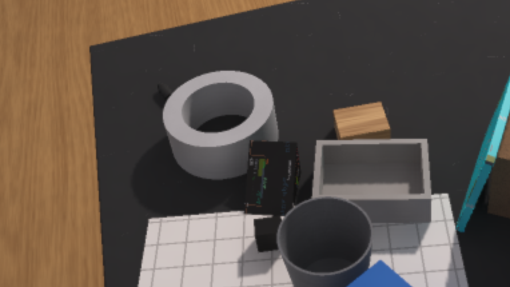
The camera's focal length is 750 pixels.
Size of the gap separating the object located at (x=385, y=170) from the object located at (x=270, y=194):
18 mm
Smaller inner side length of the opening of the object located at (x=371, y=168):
64 mm
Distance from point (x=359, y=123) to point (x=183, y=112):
184 mm
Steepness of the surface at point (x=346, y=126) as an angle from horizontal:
1°
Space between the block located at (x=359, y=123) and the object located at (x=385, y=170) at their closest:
13 mm
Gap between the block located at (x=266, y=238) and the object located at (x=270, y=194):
18 mm
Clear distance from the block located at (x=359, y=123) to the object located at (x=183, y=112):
61 mm
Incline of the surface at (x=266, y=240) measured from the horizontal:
88°
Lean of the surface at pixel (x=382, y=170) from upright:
89°
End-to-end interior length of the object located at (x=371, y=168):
97 mm
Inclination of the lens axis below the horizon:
45°
